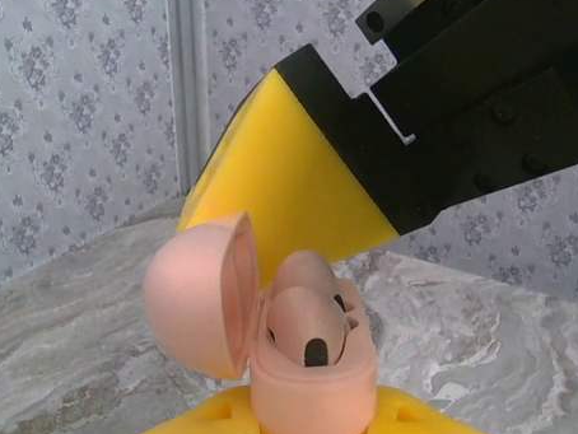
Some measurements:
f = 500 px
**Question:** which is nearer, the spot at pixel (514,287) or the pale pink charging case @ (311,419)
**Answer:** the pale pink charging case @ (311,419)

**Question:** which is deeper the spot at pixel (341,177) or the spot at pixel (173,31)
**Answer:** That's the spot at pixel (173,31).

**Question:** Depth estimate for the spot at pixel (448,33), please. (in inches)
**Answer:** 4.7 inches from the camera.

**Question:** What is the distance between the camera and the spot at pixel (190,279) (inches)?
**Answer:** 2.9 inches, roughly.

